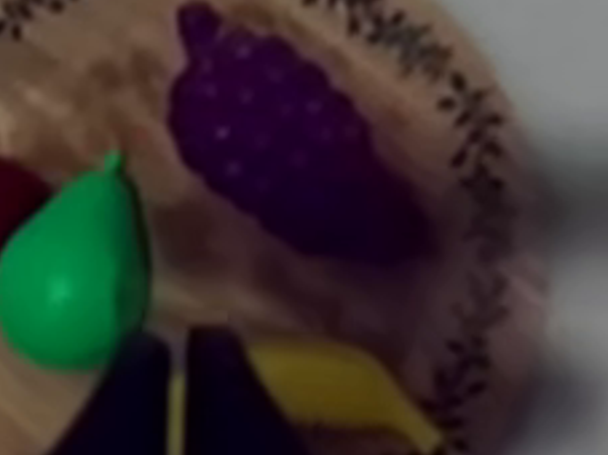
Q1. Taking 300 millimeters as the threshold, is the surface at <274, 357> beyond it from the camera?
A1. yes

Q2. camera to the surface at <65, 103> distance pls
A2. Roughly 446 millimeters from the viewpoint.

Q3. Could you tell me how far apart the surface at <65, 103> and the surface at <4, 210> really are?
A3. I'd say 65 millimeters.

